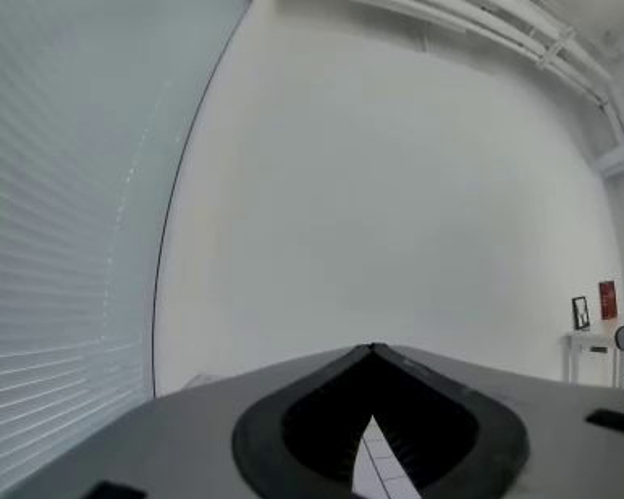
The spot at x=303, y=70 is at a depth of 1.09m.
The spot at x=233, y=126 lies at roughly 1.00m from the camera.
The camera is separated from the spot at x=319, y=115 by 1.04m.
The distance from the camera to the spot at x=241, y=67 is 0.94m.
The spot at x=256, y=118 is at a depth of 1.02m.
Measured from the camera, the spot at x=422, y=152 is 1.03m away.
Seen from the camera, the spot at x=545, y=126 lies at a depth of 1.16m.
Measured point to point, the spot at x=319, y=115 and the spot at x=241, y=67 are 0.43m apart.
